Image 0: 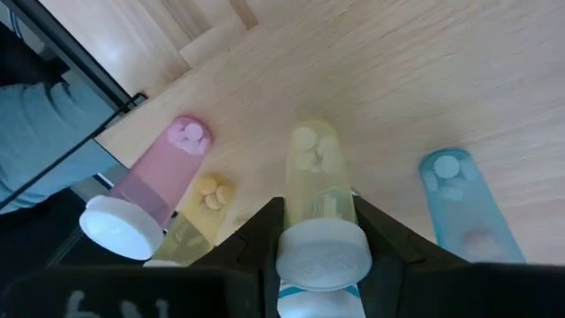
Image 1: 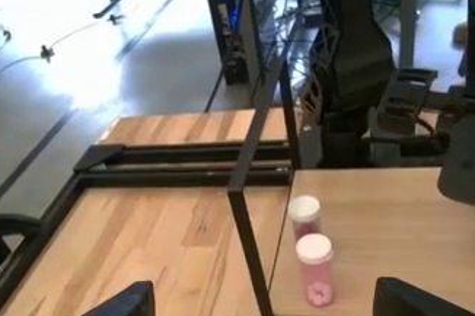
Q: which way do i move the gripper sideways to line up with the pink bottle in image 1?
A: Right
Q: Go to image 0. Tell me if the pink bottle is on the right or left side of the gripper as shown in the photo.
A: Left
